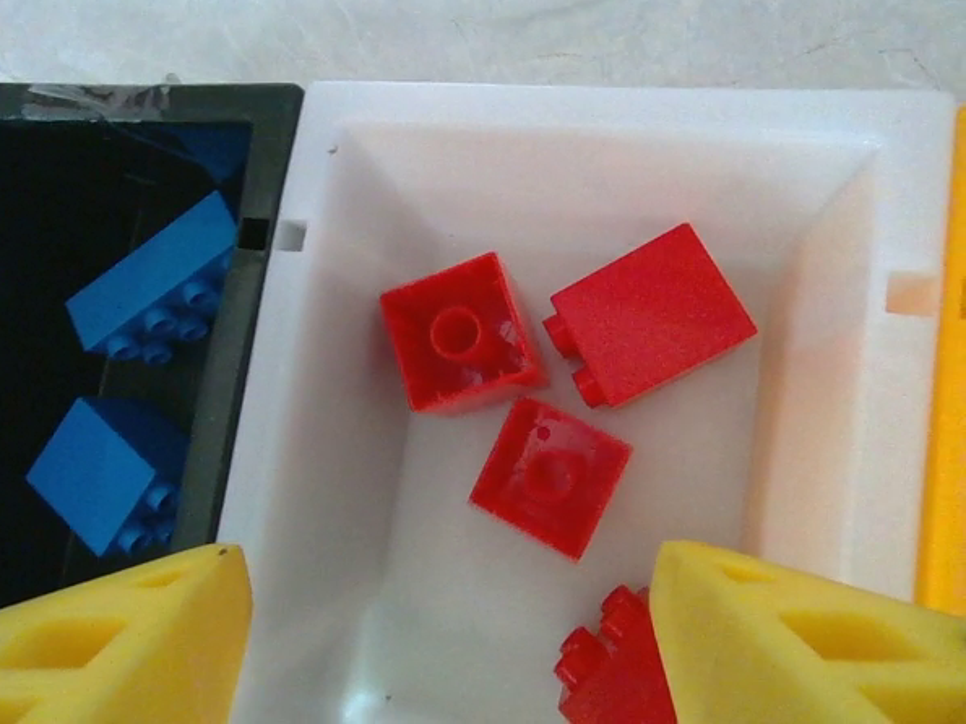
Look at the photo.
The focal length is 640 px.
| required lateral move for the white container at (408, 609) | Left. |
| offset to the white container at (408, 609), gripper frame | Left 0.011 m, down 0.090 m, forward 0.071 m. |
